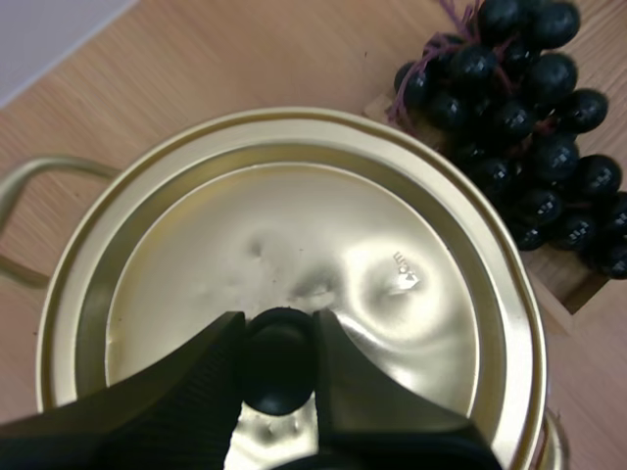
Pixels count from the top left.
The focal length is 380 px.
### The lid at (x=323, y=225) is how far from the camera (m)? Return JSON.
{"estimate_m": 0.150}

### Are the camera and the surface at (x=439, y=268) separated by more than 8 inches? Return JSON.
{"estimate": false}

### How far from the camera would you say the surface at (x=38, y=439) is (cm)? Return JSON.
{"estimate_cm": 5.3}

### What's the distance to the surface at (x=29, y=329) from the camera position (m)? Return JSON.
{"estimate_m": 0.243}

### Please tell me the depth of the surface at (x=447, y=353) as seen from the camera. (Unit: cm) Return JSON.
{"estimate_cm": 14.6}

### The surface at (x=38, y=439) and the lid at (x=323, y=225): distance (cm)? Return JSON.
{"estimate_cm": 11.0}

